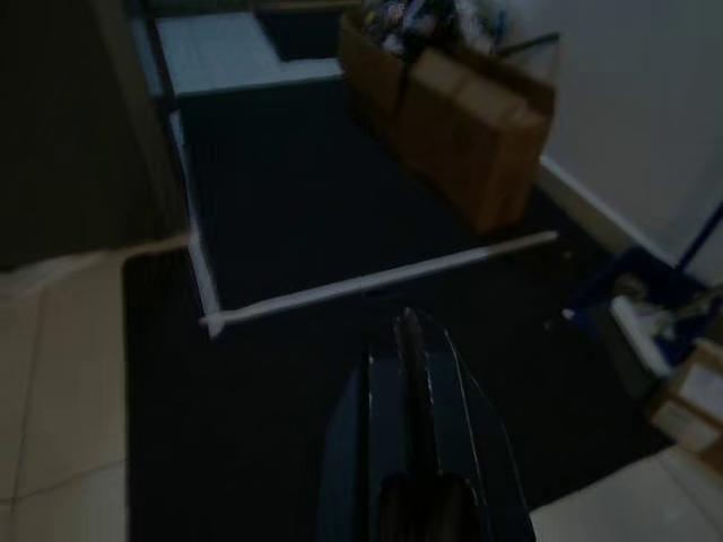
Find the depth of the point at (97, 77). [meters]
~0.876m
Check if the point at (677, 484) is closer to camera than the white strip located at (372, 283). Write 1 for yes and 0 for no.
1
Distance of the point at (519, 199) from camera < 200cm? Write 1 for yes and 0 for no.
1
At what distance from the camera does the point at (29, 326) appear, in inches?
~37.8in
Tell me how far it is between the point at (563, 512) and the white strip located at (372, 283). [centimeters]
~57.5cm
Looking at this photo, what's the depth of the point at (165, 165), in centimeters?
~103.0cm
